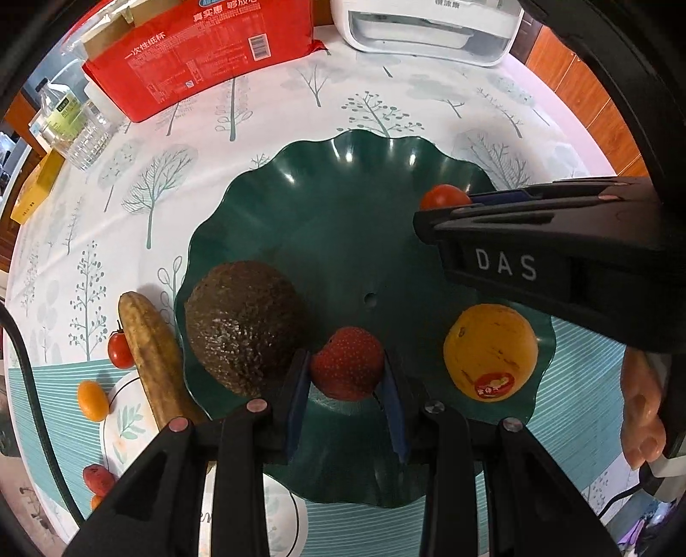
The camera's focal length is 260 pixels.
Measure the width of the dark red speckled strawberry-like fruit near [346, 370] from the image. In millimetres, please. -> 32 mm
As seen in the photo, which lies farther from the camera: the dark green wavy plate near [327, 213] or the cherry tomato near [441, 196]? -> the dark green wavy plate
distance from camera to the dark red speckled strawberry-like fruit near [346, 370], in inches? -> 3.9 in
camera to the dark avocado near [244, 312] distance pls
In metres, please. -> 0.107 m
